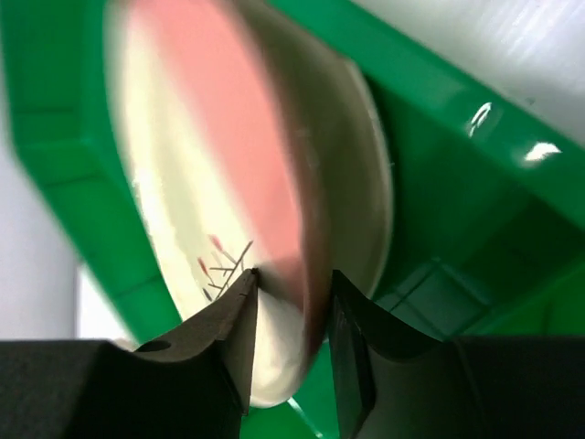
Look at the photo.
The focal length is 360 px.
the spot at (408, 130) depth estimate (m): 0.142
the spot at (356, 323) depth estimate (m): 0.088
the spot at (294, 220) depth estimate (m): 0.111
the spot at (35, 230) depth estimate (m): 0.483
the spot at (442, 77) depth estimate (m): 0.073
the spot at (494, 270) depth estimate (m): 0.136
